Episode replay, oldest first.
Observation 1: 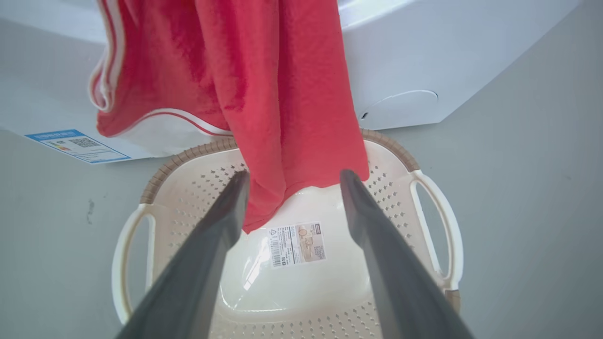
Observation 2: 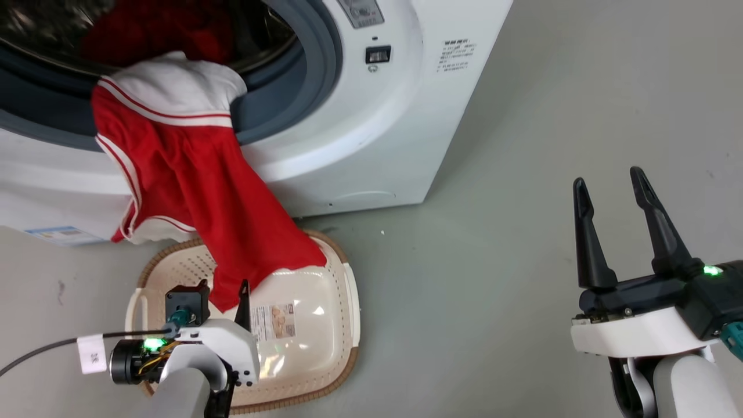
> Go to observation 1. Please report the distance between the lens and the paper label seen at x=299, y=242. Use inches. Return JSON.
{"result_in": 14.1}
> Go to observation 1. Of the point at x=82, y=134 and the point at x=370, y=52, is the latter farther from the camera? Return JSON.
{"result": false}
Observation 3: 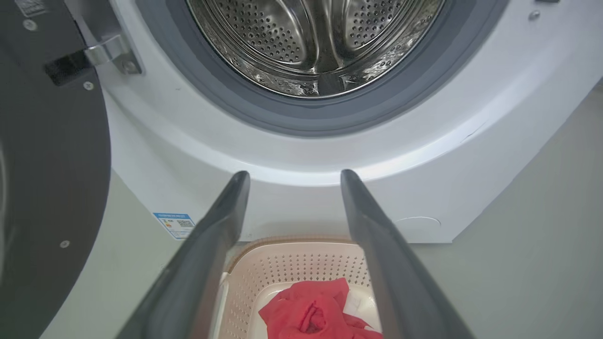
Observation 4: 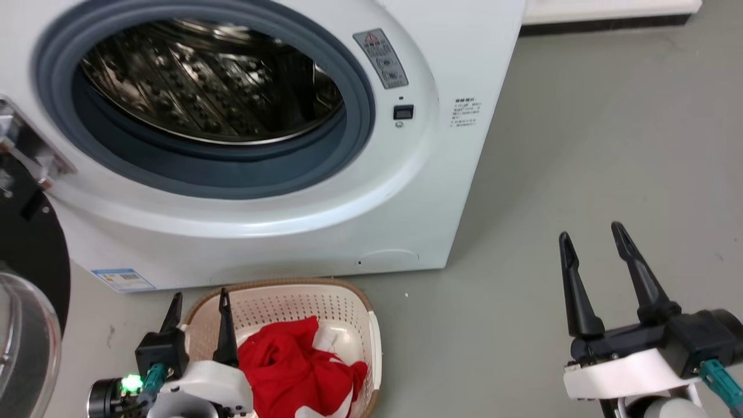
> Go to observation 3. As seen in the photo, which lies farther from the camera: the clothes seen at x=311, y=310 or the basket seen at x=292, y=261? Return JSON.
{"result": "basket"}
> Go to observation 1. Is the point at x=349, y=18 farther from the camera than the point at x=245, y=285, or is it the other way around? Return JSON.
{"result": "point at x=245, y=285"}
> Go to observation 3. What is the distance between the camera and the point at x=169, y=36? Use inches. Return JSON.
{"result_in": 8.9}
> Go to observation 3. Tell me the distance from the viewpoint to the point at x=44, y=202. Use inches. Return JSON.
{"result_in": 7.3}
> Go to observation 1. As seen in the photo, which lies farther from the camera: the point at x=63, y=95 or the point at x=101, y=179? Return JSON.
{"result": "point at x=101, y=179"}
